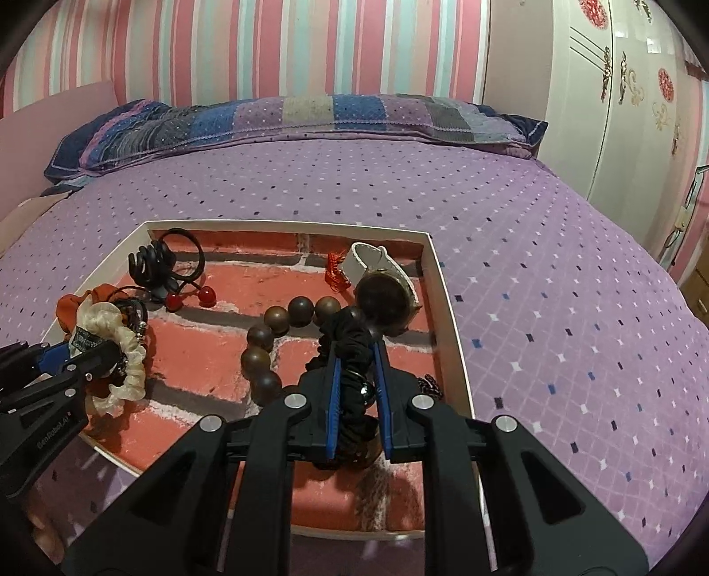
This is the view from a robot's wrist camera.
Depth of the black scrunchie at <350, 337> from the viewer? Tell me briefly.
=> The camera is separated from the black scrunchie at <350, 337> by 122 mm.
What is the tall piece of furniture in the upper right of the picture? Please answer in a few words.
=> A white wardrobe
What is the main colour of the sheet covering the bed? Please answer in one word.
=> Purple
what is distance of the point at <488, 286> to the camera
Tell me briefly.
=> Relative to the camera, the point at <488, 286> sits at a depth of 245 mm.
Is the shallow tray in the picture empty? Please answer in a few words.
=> No, it holds several items.
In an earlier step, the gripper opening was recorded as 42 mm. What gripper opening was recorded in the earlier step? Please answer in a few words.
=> 42 mm
